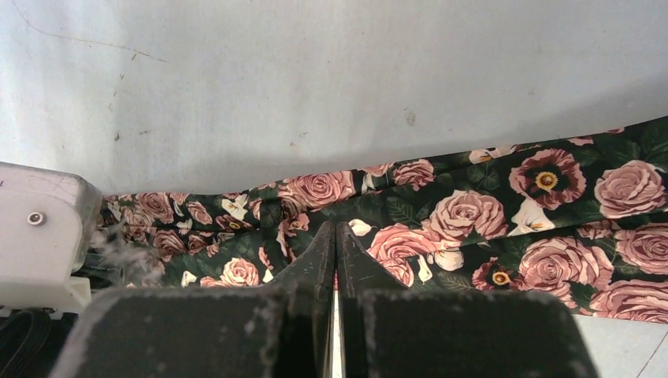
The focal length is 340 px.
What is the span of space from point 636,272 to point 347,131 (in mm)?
127

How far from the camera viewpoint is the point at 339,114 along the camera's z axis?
0.163m

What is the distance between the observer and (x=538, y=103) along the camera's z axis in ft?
0.417

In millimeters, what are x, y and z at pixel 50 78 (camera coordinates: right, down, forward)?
(-218, -84, 255)

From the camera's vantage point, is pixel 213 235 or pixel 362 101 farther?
pixel 213 235

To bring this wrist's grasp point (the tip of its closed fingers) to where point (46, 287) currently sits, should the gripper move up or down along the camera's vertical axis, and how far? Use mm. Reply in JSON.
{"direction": "down", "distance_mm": 22}

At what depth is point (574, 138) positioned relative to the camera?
4.45 inches

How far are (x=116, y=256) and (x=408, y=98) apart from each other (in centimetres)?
23.5

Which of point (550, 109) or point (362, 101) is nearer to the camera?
point (550, 109)

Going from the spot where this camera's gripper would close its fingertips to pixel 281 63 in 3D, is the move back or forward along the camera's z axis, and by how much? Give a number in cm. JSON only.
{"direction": "forward", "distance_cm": 1.9}

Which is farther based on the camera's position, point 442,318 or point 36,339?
point 36,339

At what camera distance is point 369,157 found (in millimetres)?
163

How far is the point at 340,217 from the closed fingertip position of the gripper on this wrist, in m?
0.015

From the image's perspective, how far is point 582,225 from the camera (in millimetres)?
128

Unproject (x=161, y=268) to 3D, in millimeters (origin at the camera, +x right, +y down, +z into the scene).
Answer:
(-126, 56, 241)

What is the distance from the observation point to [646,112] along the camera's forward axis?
0.115 meters

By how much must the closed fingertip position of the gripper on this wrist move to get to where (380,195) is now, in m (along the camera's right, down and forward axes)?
(0.020, -0.015, 0.001)

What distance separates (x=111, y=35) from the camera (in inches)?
8.41

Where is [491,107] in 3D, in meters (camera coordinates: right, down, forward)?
(0.061, -0.033, 0.134)

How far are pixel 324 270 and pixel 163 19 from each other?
18.3 cm

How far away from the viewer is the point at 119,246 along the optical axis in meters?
0.254

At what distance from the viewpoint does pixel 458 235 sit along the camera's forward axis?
13.8cm

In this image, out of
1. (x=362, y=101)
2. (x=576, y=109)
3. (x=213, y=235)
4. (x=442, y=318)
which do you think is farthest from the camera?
(x=213, y=235)

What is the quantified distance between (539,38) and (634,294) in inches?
4.02

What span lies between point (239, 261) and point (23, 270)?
3.77 inches

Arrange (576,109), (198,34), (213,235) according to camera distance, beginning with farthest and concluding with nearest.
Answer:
1. (213,235)
2. (198,34)
3. (576,109)

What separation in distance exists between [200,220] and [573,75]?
20.2 centimetres
